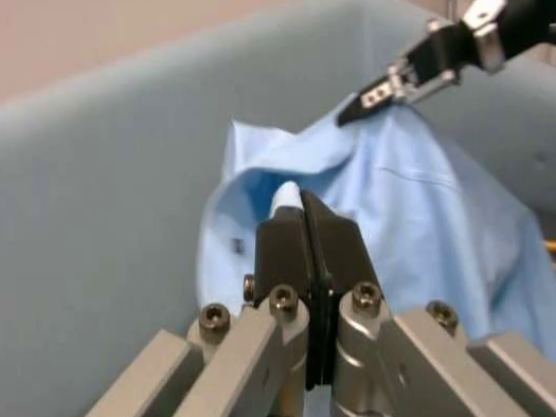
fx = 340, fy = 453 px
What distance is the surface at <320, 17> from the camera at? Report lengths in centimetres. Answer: 75.4 cm.
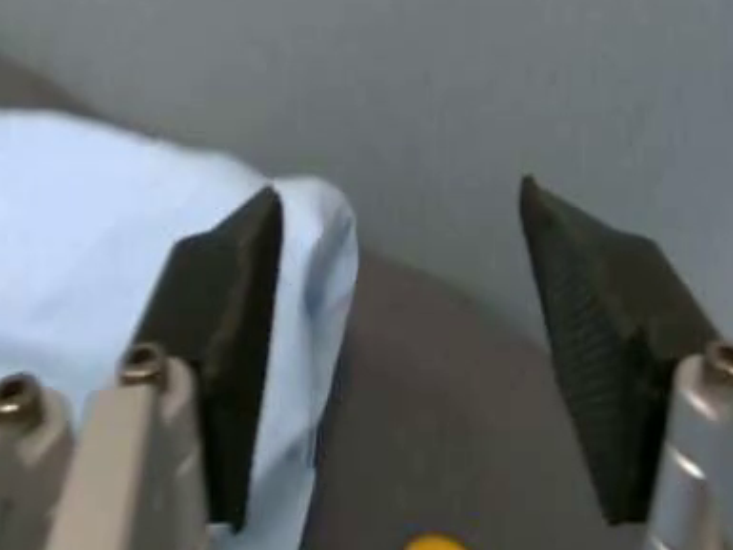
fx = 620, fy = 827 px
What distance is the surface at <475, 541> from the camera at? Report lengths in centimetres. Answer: 37.2 cm.
